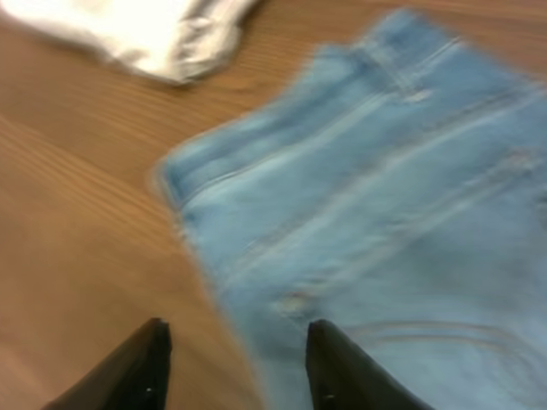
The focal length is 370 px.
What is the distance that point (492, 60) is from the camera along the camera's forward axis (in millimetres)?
241

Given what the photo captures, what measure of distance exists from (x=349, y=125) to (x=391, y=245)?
7.3cm

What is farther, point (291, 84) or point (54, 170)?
point (54, 170)

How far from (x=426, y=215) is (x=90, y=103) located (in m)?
0.315

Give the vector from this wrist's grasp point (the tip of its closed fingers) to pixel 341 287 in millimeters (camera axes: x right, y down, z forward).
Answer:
(47, 11, 116)

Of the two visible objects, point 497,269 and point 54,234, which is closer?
point 497,269

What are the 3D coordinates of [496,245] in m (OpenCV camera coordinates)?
(0.112, 0.021, 0.198)

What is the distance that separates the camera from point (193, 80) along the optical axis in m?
0.310

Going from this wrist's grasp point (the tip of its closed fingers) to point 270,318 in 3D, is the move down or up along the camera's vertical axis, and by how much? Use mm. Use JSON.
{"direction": "down", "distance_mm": 32}

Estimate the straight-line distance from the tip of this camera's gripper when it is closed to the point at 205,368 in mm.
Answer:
161

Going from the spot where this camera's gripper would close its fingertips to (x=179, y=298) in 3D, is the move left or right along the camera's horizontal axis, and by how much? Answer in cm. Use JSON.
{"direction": "left", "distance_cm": 5.7}

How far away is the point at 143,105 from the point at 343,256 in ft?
0.740

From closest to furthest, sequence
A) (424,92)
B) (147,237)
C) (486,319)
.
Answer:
(486,319) < (424,92) < (147,237)

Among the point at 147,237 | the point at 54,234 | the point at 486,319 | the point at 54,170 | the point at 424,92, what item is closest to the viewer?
the point at 486,319

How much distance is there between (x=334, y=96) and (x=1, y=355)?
333mm

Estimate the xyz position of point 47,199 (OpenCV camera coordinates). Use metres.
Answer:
(-0.211, -0.005, 0.325)

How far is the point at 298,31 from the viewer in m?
0.294

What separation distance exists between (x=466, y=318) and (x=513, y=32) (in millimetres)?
179

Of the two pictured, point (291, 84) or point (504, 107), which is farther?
point (291, 84)

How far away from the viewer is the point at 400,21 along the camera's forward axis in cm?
23.1

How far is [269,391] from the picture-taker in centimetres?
21.3

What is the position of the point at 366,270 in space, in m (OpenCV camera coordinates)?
(0.050, 0.036, 0.209)

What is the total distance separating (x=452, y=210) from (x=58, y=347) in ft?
0.958

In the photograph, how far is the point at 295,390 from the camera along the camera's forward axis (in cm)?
20.7

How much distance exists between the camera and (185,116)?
0.303 meters

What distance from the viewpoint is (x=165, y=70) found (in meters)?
0.285

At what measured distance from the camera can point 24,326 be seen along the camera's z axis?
0.950 ft
